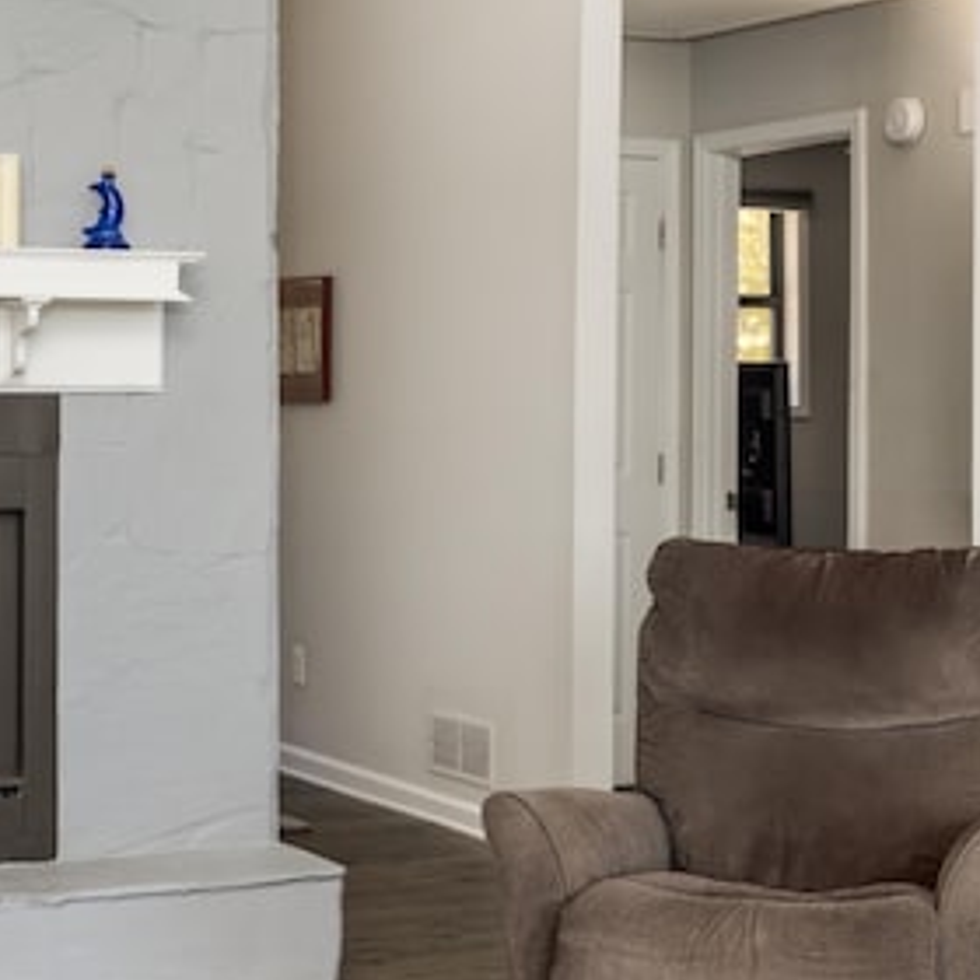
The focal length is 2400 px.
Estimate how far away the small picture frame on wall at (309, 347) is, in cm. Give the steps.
Edge pixels: (306, 276), (306, 405)
Actual span ≈ 39.6 cm
Apparent span = 405 - 276 = 129 px
Depth = focal length * actual span / apparent span = 2400 * 39.6 / 129 = 736.7 cm
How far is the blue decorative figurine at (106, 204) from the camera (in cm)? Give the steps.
Edge pixels: (106, 166), (105, 250)
Actual span ≈ 16.2 cm
Apparent span = sqrt((106 - 105)^2 + (250 - 166)^2) = 84 px
Depth = focal length * actual span / apparent span = 2400 * 16.2 / 84 = 462.9 cm
